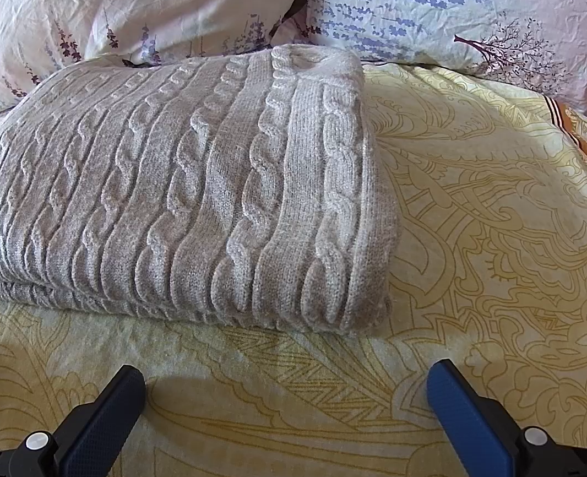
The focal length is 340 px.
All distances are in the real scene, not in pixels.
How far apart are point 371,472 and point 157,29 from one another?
380mm

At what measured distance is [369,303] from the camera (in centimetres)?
9.0

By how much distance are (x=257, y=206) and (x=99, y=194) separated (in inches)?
2.51

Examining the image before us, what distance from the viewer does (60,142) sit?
127mm

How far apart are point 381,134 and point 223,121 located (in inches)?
5.02

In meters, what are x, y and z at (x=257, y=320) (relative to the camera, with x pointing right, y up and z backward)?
(-0.012, -0.028, -0.114)

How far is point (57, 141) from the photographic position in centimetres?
12.8

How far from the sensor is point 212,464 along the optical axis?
0.088 metres

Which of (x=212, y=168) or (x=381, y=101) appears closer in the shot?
(x=212, y=168)

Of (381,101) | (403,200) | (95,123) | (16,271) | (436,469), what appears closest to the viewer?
(436,469)

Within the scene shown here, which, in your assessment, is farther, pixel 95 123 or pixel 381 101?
pixel 381 101

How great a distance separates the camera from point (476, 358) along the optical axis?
112 millimetres

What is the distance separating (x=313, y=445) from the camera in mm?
93

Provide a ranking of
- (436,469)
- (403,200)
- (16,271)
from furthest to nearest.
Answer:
1. (403,200)
2. (16,271)
3. (436,469)

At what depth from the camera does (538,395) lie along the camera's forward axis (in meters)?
0.098

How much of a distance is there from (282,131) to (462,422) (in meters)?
0.115

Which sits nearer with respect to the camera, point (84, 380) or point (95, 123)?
point (84, 380)

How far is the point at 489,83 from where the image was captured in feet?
0.980

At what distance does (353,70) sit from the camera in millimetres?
149

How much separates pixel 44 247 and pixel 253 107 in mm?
103

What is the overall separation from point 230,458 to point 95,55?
15.14 inches

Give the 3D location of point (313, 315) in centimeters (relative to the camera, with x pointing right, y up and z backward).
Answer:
(0.6, -2.1, -9.3)

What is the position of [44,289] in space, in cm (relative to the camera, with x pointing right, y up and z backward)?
(-10.8, -1.9, -11.7)
